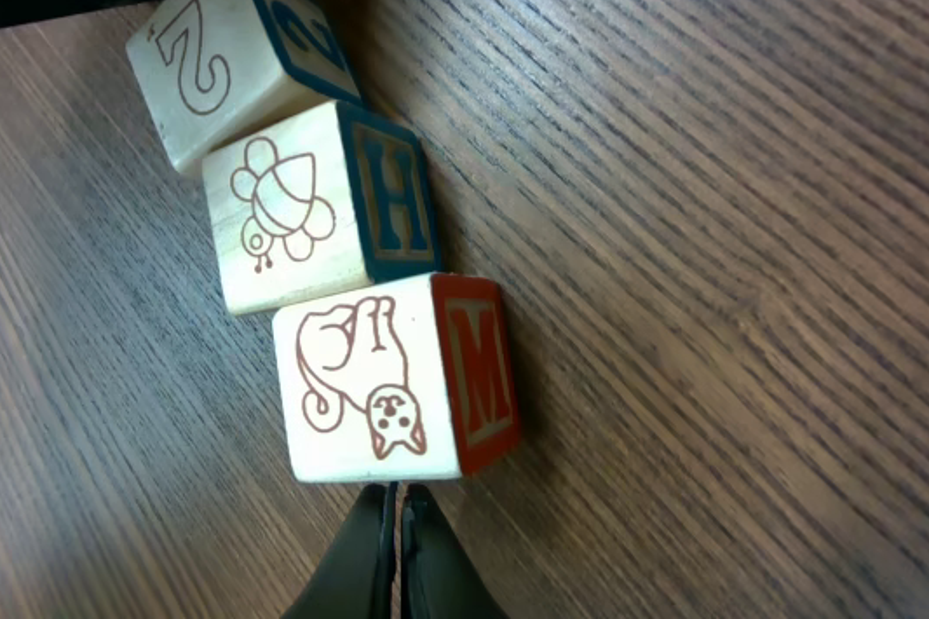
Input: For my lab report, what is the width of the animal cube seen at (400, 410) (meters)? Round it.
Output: 0.04 m
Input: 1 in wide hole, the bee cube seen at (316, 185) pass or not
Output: no
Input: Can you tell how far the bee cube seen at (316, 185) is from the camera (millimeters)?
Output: 90 mm
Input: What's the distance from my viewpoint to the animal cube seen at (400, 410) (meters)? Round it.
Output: 0.08 m
